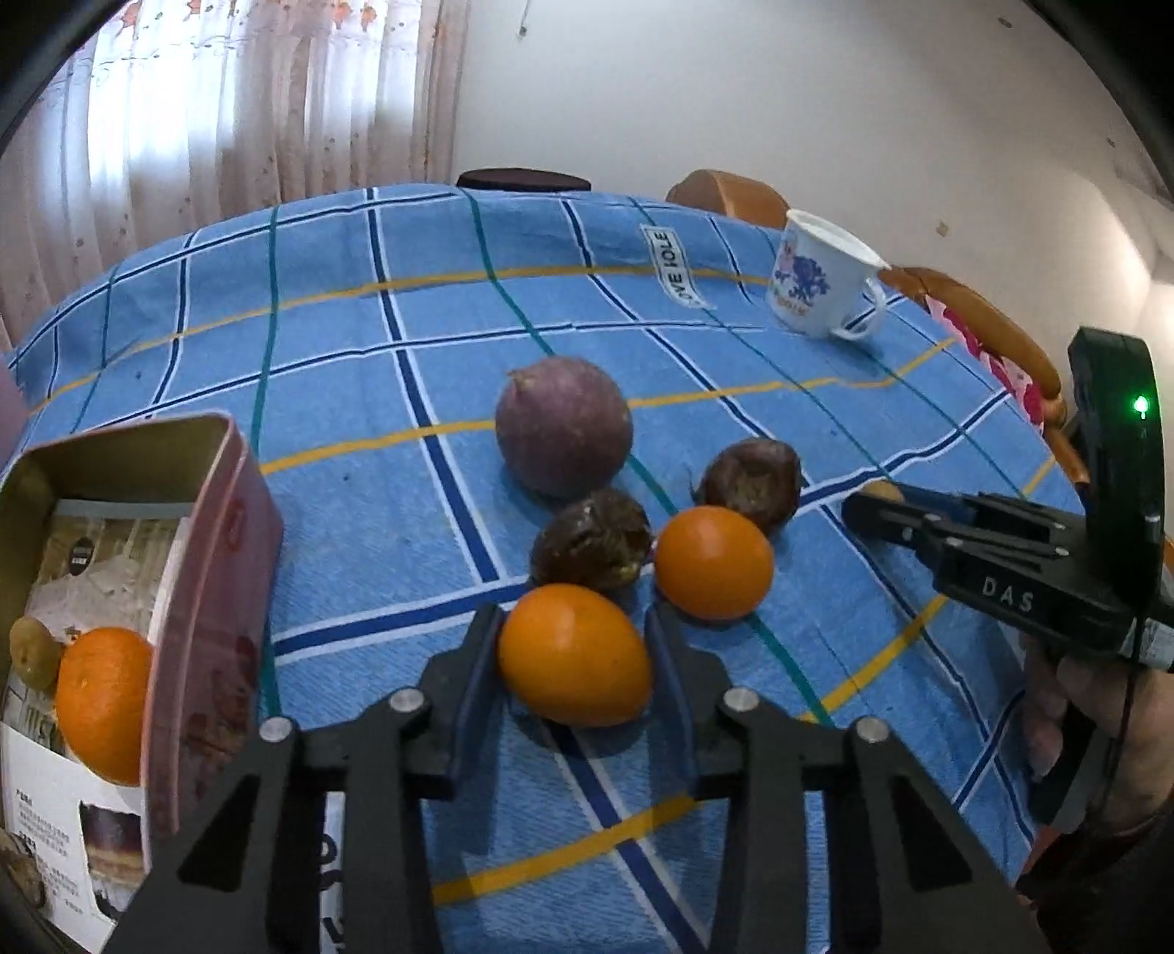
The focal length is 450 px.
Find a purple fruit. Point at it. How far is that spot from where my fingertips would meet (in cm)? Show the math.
Where the fingertips would meet: pixel (573, 619), depth ≈ 13.1 cm
Purple fruit: pixel (564, 419), depth ≈ 13.9 cm
Ahead = object depth − fingertip depth = 13.9 − 13.1 = 0.8 cm
Right of the fingertips ≈ -0.3 cm
Down from the fingertips ≈ -6.1 cm
Distance = √(ahead² + right² + down²) = √(0.8² + (-0.3)² + (-6.1)²) = 6.2 cm
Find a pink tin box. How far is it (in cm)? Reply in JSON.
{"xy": [197, 461], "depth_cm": 11.7}
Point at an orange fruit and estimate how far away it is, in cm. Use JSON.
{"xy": [572, 657], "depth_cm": 9.7}
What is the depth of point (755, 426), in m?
0.219
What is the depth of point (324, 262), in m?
0.245
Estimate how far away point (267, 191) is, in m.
0.790
